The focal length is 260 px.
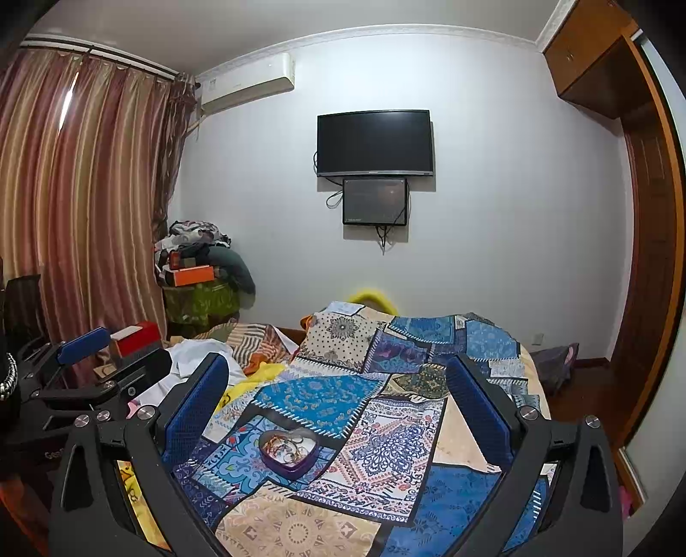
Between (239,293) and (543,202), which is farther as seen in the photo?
(239,293)

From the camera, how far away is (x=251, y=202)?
183.6cm

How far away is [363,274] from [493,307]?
89.3cm

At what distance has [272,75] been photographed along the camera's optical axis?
143.7cm

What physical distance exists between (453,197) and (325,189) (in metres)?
0.818

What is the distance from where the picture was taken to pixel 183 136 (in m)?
1.833

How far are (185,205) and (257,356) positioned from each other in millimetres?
1684

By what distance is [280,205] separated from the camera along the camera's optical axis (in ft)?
5.825

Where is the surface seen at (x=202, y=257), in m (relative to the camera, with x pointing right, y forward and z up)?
(-0.878, 1.608, 0.176)

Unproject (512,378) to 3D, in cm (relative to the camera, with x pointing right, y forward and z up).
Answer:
(51.4, 60.0, -27.5)

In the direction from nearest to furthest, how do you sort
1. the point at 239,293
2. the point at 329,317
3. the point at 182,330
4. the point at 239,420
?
1. the point at 239,420
2. the point at 329,317
3. the point at 182,330
4. the point at 239,293

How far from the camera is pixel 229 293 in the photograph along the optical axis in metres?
1.830

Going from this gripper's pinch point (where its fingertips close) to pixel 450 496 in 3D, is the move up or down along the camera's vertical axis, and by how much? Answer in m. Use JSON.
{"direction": "down", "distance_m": 0.233}

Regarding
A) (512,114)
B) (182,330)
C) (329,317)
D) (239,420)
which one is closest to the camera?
(239,420)

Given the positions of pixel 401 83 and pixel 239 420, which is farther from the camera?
pixel 401 83

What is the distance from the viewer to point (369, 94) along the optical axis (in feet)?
4.690

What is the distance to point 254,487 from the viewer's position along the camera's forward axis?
0.296m

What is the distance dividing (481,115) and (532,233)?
824 millimetres

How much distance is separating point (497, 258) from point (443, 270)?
0.373 meters

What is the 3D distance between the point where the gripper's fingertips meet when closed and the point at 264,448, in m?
0.352

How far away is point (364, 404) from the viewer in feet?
1.682

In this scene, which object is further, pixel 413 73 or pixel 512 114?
pixel 413 73

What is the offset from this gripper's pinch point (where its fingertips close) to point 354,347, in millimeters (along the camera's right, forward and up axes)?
(64, 698, -167)

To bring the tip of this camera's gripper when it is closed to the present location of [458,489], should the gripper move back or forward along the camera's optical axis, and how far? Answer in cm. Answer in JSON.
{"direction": "forward", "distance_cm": 11.0}

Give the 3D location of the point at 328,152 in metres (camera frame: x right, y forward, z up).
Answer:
(-0.036, 1.532, 0.827)

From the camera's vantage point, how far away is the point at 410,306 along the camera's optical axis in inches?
65.37

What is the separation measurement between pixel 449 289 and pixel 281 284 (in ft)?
3.812
